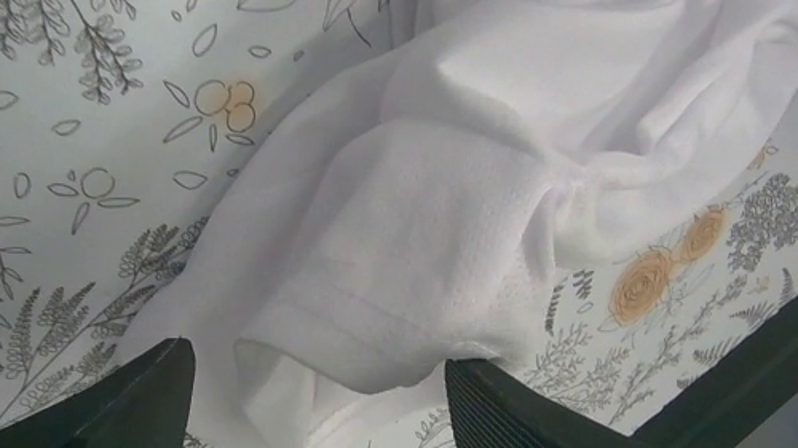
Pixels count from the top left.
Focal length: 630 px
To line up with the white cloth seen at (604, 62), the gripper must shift right.
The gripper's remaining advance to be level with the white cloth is 4 centimeters.
